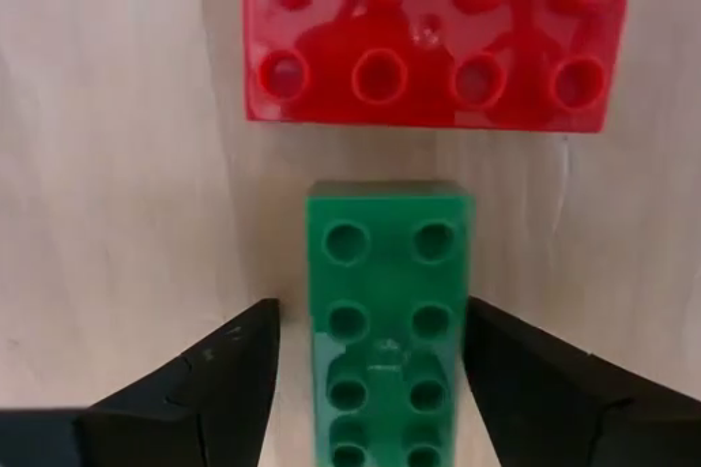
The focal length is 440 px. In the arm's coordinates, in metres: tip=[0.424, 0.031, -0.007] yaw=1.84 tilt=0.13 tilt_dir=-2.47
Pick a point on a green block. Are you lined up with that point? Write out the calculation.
Green block: pixel (388, 327)
Where the gripper would land: (368, 326)
Gap right in the image ≈ 0.003 m
Gap up in the image ≈ 0.008 m
Image right, in the arm's axes = (cos(yaw), sin(yaw)) = (cos(1.84), sin(1.84)) = (-0.266, 0.964)
Image up, in the arm's axes = (-sin(yaw), cos(yaw)) = (-0.964, -0.266)
Move = gap right × image right + gap up × image up = 0.003 × (-0.266, 0.964) + 0.008 × (-0.964, -0.266) = (-0.009, 0.001) m
New position = tip + move = (0.424, 0.031) + (-0.009, 0.001) = (0.415, 0.032) m
Distance to move = √((-0.009)² + 0.001²) = 0.009 m
Lined up (within 0.02 m)? 0.009 < 0.02, so yes
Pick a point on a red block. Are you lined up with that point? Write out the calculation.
Red block: pixel (436, 61)
Where the gripper would land: (368, 326)
Gap right in the image ≈ 0.008 m
Gap up in the image ≈ 0.057 m
Image right, in the arm's axes = (cos(yaw), sin(yaw)) = (cos(1.84), sin(1.84)) = (-0.266, 0.964)
Image up, in the arm's axes = (-sin(yaw), cos(yaw)) = (-0.964, -0.266)
Move = gap right × image right + gap up × image up = 0.008 × (-0.266, 0.964) + 0.057 × (-0.964, -0.266) = (-0.057, -0.007) m
New position = tip + move = (0.424, 0.031) + (-0.057, -0.007) = (0.367, 0.024) m
Distance to move = √((-0.057)² + (-0.007)²) = 0.057 m
Lined up (within 0.02 m)? 0.057 ≥ 0.02, so no
